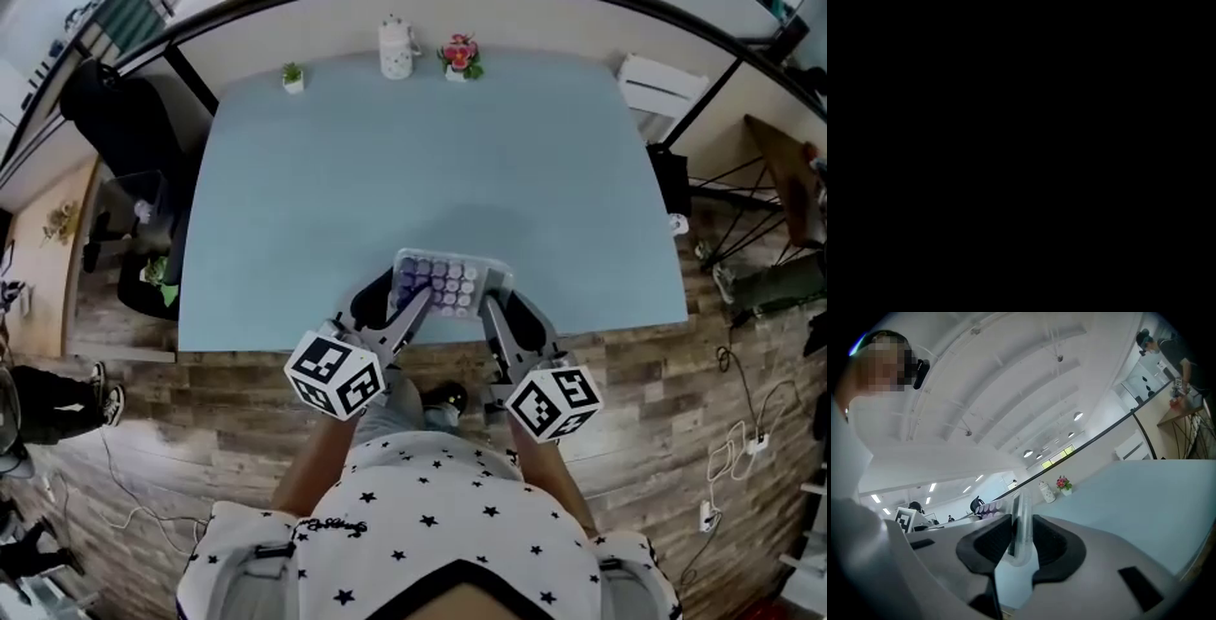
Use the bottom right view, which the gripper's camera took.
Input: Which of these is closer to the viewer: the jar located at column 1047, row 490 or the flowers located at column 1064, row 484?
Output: the flowers
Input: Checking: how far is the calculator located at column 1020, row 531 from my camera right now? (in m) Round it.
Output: 0.09 m
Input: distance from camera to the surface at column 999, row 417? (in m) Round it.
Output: 3.19 m
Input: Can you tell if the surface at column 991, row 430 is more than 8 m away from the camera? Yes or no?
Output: no
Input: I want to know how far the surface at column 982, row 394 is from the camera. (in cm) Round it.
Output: 188 cm
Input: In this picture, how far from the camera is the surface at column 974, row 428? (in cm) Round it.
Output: 304 cm
